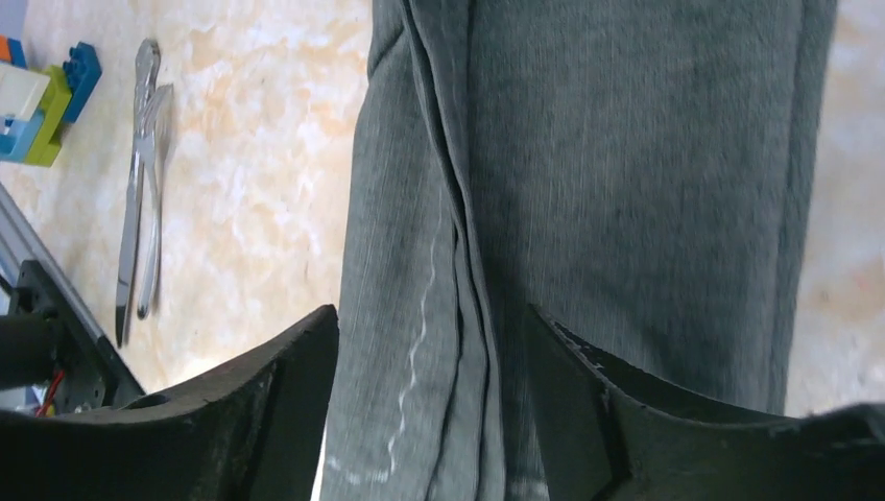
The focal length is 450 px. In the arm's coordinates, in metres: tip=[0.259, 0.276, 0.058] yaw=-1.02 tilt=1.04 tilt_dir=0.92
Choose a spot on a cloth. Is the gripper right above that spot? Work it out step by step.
Cloth: pixel (588, 130)
Where the gripper would land: (469, 311)
Offset right in the image ~ 0.044 m
Offset up in the image ~ 0.066 m
Image right, in the arm's axes = (cos(yaw), sin(yaw)) = (cos(-1.02), sin(-1.02)) = (0.523, -0.852)
Image up, in the arm's axes = (-sin(yaw), cos(yaw)) = (0.852, 0.523)
Move = offset right * image right + offset up * image up = 0.044 * (0.523, -0.852) + 0.066 * (0.852, 0.523) = (0.079, -0.003) m
Target = tip + move = (0.259, 0.276) + (0.079, -0.003) = (0.338, 0.273) m
Length of the move = sqrt(0.079**2 + (-0.003)**2) = 0.079 m
Lined up (within 0.02 m)? 0.079 >= 0.02, so no
